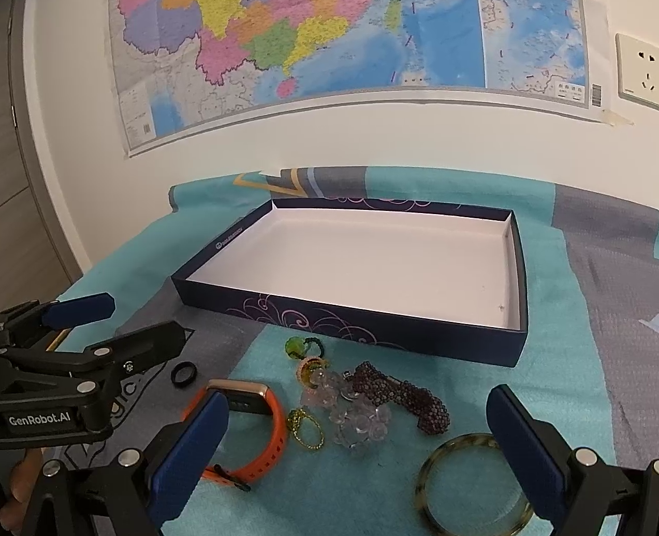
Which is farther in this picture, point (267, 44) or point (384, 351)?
point (267, 44)

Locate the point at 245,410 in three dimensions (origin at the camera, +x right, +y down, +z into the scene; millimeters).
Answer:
(-53, 86, 176)

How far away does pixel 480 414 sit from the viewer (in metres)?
0.148

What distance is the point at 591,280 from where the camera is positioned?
21.8 cm

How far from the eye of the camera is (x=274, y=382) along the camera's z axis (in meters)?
0.196

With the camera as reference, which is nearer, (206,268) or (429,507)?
(429,507)

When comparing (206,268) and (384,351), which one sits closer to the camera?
(384,351)

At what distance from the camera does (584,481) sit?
4.2 centimetres

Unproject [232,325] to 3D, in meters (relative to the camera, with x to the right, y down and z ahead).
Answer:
(-0.081, 0.046, 0.253)

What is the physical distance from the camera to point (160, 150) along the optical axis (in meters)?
0.602

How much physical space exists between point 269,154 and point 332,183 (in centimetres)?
13.0

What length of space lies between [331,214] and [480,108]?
0.763 ft

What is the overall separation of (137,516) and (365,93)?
452 millimetres

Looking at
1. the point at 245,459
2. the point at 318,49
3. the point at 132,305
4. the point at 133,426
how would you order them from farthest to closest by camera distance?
the point at 318,49 > the point at 132,305 > the point at 133,426 > the point at 245,459

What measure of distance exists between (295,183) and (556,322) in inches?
15.83

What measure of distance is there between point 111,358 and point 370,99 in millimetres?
409

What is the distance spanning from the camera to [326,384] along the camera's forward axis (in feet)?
0.567

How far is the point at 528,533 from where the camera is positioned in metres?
0.083

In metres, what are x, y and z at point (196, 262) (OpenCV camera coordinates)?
(-0.136, -0.009, 0.307)

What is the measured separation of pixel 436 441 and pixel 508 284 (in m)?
0.156

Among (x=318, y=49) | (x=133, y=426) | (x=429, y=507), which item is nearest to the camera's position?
(x=429, y=507)

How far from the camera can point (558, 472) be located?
0.050 meters

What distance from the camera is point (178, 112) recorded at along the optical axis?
52.7 cm
